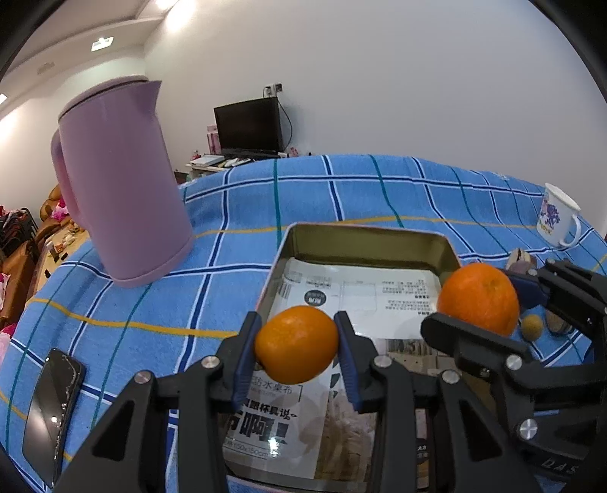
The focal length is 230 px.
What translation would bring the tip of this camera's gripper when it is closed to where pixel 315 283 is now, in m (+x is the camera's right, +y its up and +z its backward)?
(0.016, 0.013, -0.079)

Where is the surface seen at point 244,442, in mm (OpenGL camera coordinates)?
(-31, -107, -102)

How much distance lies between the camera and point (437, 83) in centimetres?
78.9

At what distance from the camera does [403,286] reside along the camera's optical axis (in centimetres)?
19.8

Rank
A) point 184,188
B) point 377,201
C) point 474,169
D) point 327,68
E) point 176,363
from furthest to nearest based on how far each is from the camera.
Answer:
point 327,68 > point 474,169 > point 184,188 > point 377,201 > point 176,363

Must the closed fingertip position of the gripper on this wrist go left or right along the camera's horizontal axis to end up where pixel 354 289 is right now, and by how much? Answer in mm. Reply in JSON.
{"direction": "right", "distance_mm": 51}

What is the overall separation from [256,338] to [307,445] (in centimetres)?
7.9

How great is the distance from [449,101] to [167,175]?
1.350 metres

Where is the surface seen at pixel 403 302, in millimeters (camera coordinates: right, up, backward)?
(92, -38, -185)

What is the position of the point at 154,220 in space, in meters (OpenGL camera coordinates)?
(-0.152, 0.042, -0.212)

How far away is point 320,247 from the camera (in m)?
0.222

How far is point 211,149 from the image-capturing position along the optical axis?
2.098m

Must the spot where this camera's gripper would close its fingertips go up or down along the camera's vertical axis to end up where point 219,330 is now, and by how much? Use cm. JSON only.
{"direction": "down", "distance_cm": 2.2}

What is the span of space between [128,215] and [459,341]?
274 mm

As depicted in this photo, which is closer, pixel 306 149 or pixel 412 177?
pixel 412 177

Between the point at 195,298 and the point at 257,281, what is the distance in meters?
0.062

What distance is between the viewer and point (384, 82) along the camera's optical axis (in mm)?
974

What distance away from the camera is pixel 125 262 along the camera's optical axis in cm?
20.8

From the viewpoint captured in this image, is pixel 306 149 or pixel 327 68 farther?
pixel 306 149

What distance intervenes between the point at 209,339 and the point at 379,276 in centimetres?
16.1

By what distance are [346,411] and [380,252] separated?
0.476 feet

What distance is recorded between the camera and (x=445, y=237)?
0.177 m

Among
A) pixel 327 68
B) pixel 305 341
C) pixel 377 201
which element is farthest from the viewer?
pixel 327 68

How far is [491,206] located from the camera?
299 millimetres

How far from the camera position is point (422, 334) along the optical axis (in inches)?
3.63

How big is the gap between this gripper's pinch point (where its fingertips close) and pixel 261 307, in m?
0.027
